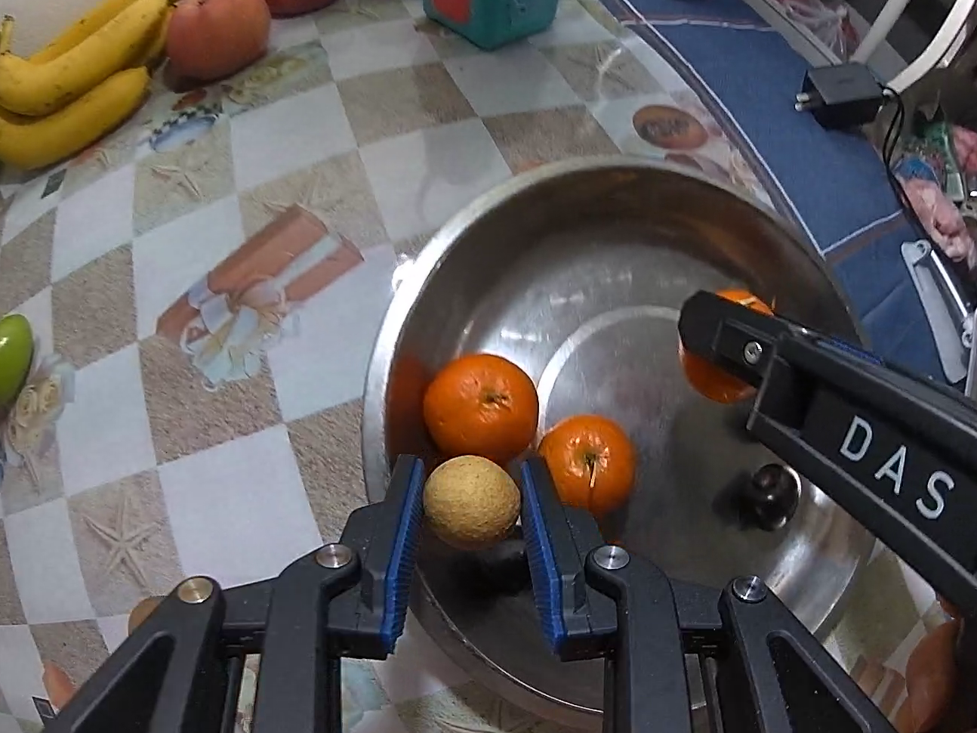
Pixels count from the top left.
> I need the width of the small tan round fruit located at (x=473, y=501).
about 2.4 centimeters
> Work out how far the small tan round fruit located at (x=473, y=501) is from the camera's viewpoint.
about 10.9 centimeters
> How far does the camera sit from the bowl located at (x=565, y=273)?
about 19.8 centimeters
